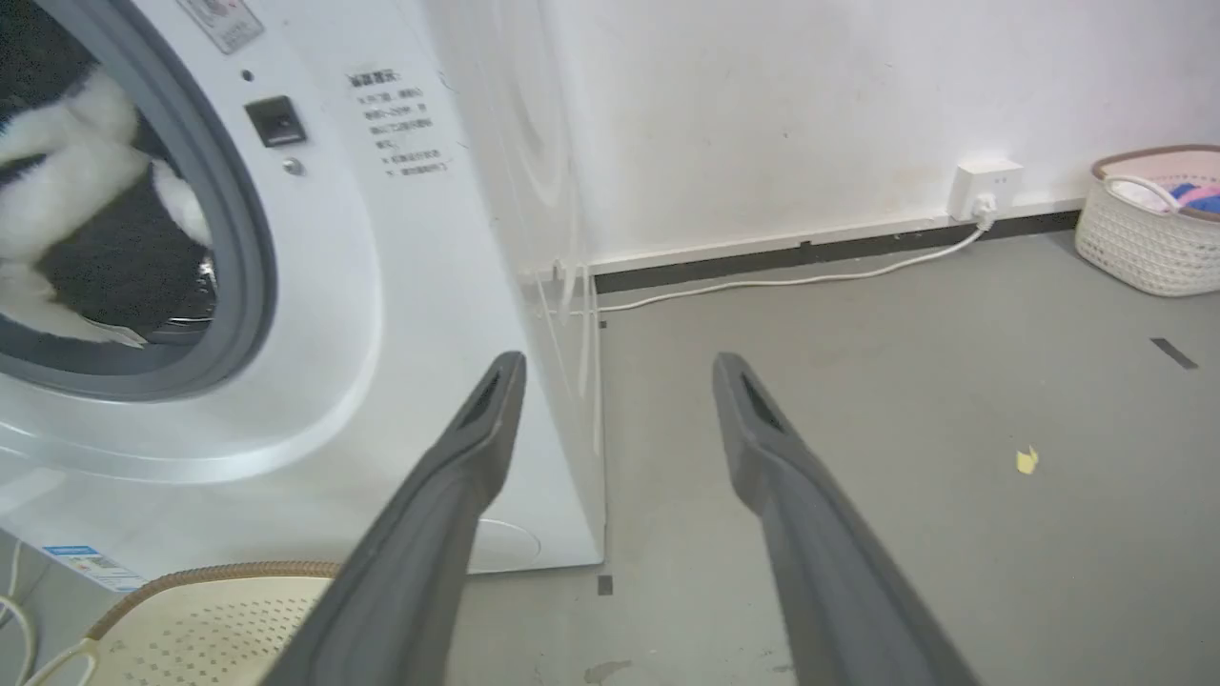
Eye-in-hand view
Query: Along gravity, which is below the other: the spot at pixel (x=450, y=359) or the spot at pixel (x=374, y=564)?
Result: The spot at pixel (x=450, y=359)
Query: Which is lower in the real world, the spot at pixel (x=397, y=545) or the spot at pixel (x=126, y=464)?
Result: The spot at pixel (x=126, y=464)
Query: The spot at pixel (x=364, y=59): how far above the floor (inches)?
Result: 19.8 inches
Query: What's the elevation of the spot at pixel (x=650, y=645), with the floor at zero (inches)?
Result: 0.0 inches
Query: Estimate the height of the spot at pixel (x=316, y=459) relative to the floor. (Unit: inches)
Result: 10.1 inches
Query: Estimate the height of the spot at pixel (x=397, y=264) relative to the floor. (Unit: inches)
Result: 16.1 inches
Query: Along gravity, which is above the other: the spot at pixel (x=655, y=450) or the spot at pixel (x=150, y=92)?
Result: The spot at pixel (x=150, y=92)
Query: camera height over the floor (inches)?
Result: 20.7 inches
